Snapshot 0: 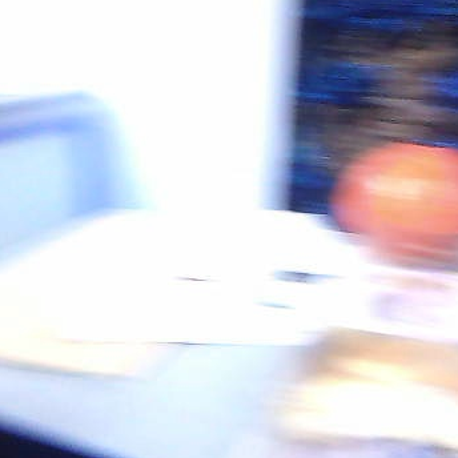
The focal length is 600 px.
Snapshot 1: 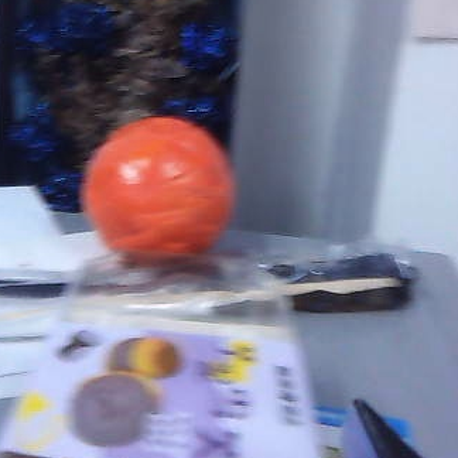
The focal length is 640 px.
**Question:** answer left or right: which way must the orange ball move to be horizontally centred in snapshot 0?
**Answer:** Left

